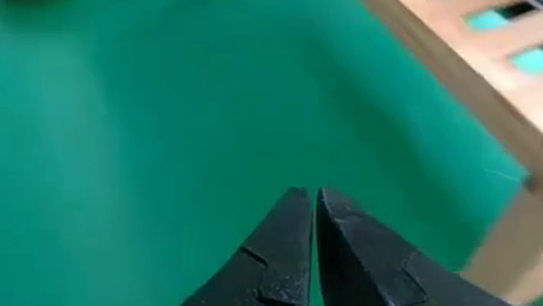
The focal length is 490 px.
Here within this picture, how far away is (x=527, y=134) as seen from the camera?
16.6 centimetres

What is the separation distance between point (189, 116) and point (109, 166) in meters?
0.073

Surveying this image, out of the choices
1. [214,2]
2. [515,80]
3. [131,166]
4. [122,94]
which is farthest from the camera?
[214,2]

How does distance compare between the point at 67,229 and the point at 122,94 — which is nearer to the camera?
the point at 67,229

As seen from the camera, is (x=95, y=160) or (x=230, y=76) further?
(x=230, y=76)

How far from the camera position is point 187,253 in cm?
32.0

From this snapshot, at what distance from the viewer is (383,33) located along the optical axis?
0.451 metres

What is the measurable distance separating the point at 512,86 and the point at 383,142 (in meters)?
0.199

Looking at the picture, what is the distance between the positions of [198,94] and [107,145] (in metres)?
0.084

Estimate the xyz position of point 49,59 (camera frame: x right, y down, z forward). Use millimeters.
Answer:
(-201, -85, 442)

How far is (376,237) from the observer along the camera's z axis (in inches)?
3.20

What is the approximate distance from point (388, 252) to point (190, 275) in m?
0.253

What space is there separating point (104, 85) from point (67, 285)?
17.9 centimetres

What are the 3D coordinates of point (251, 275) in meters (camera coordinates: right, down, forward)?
(-0.003, 0.017, 0.068)

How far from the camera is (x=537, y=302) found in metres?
0.289

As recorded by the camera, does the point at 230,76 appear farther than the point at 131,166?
Yes

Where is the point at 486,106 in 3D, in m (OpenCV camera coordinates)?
(0.079, -0.017, 0.179)

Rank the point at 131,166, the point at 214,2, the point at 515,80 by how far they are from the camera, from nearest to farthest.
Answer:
the point at 515,80 → the point at 131,166 → the point at 214,2

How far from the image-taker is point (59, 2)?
0.498 metres

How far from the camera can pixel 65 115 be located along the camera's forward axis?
1.306 ft

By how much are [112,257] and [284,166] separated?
13.2cm

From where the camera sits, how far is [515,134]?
171 millimetres

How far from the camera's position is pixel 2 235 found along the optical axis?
1.083 ft
